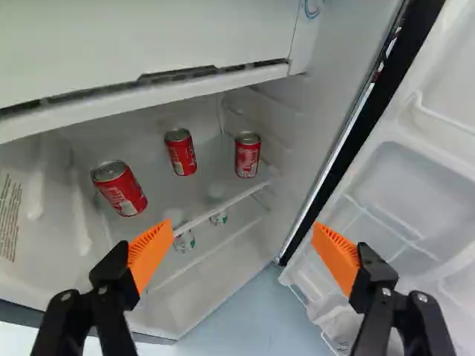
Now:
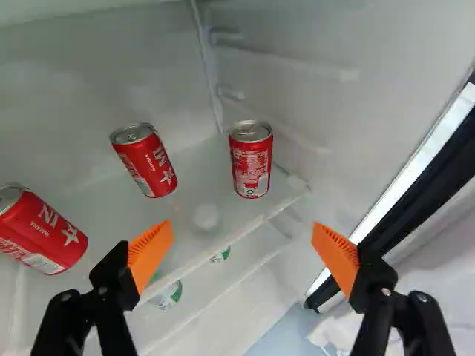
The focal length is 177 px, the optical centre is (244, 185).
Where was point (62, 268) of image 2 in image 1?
[136, 212]
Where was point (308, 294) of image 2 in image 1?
[280, 256]
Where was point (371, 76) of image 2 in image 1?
[309, 117]
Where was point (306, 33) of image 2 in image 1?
[280, 89]
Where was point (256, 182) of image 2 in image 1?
[249, 167]
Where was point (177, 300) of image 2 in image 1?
[192, 247]
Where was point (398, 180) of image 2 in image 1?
[324, 169]
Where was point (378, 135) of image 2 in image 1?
[313, 145]
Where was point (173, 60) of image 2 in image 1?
hidden
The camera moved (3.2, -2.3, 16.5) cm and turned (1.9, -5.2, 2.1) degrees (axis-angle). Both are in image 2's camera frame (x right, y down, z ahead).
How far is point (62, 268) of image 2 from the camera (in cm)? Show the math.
Match in image 1: (136, 212)
Lens distortion: too large to triangulate
Depth: about 19.8 cm
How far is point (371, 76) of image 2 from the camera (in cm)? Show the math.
Match in image 1: (309, 117)
Lens distortion: small
Corrected for the turn = (309, 117) rotated by (-1.9, 5.2, -2.1) degrees = (324, 119)
Shift in x = 324 - 371 = -47 px
Pixels from centre = 324 - 244 = 80 px
Depth = (focal length * move right - pixels from centre * move ahead) / shift = (177 * 3.2 - 80 * 16.5) / (-47) = (566.4 - 1320) / (-47) = -753.6 / (-47) = 16.0 cm
